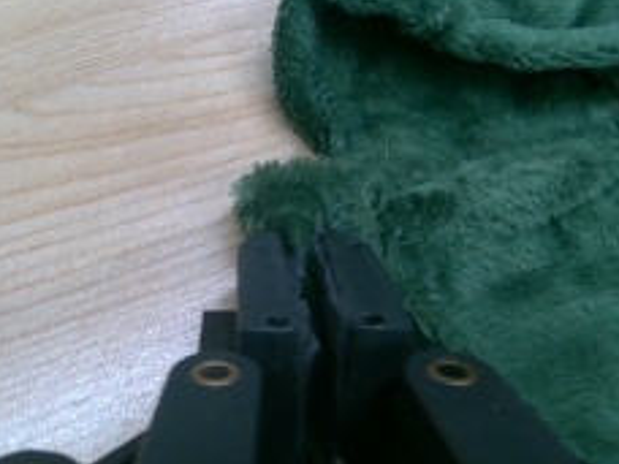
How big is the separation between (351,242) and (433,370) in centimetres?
2.8

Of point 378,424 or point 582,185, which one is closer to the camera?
point 378,424

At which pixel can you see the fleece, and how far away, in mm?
[544,194], 103 mm

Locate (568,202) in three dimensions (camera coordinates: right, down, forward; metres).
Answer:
(0.043, -0.005, 0.104)

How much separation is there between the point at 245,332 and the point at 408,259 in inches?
1.41

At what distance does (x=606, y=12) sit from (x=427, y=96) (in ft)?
0.13

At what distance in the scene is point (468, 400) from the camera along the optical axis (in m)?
0.07

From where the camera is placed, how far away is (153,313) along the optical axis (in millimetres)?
108

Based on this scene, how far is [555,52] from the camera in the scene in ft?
0.37

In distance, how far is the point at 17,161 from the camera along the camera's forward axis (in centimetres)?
11.3

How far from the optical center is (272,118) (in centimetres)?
13.2

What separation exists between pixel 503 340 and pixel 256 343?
42mm

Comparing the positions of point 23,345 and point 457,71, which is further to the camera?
point 457,71

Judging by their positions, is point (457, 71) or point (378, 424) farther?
point (457, 71)

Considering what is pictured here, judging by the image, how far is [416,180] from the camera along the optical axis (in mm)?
104

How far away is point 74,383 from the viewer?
0.10 meters

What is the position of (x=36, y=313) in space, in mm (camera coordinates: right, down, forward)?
(-50, 15, 102)

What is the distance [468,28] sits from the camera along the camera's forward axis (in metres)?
0.12
